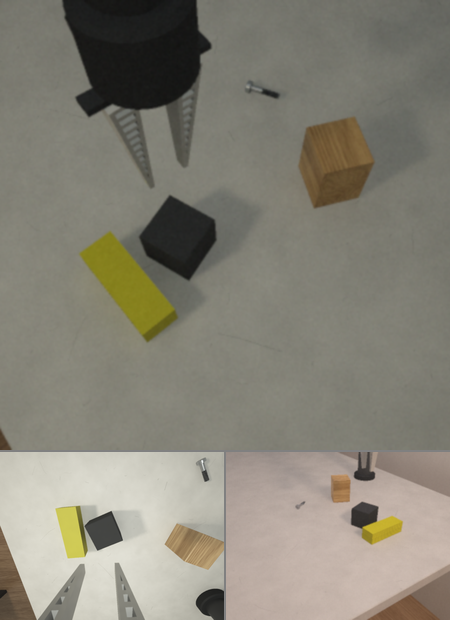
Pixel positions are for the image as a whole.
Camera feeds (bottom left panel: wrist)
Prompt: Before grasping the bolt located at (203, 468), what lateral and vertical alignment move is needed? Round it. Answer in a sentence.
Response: Relative to where the gripper currently aims, the bolt located at (203, 468) lies 7 inches right and 5 inches up.

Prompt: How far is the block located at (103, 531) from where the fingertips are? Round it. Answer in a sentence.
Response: Distance from the claw tips to the block located at (103, 531) is estimated at 4 inches.

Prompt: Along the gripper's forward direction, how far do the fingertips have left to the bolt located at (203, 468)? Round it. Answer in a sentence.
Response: Counting only the direction the gripper points, the bolt located at (203, 468) is ahead of the jaw tips by 6 inches.

